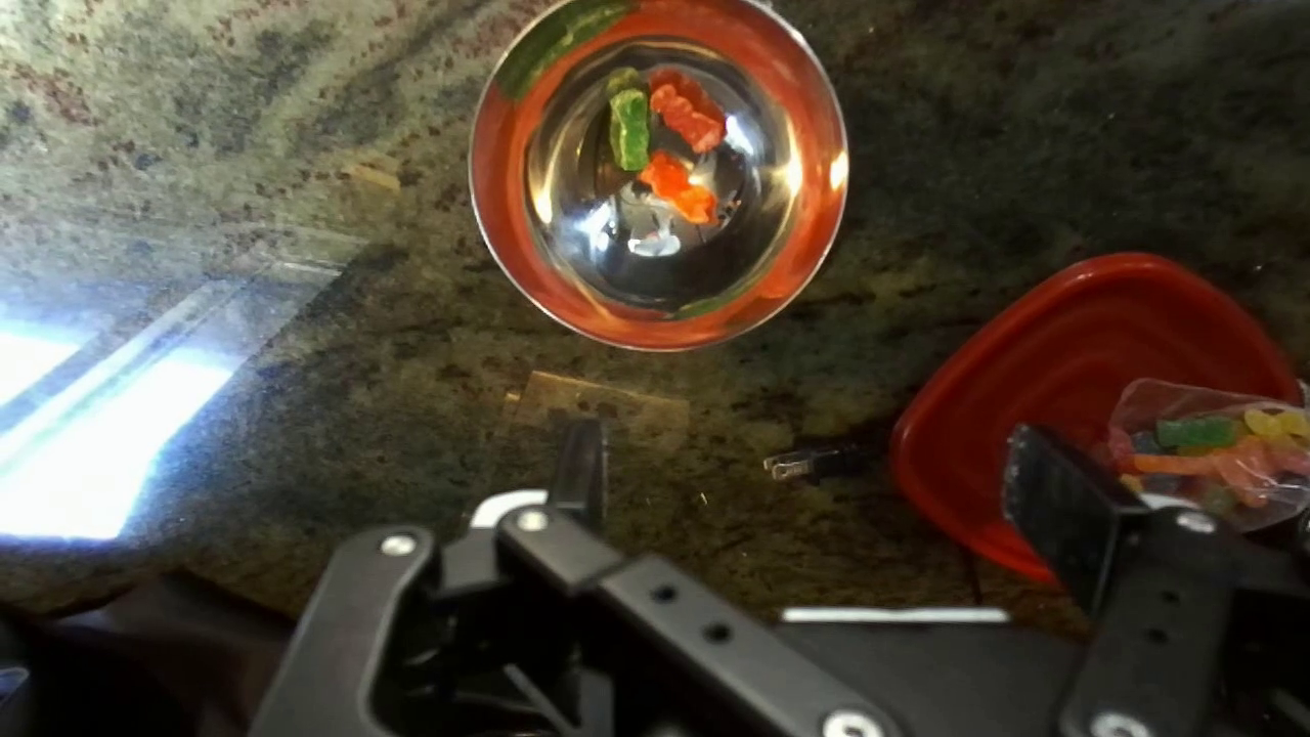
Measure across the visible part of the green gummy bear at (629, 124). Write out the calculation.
True span ~ 2.9 cm
Edges: (629, 89), (629, 170)
Span in the image = 170 - 89 = 81 px
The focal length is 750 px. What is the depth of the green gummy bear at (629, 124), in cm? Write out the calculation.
Distance = focal length * true span / span in the image = 750 * 2.9 / 81 = 26.9 cm
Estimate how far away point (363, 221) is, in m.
0.32
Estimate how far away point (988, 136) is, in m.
0.29
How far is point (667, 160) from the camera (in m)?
0.29
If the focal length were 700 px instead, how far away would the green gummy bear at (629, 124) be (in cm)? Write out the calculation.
Distance = focal length * true span / span in the image = 700 * 2.9 / 81 = 25.1 cm
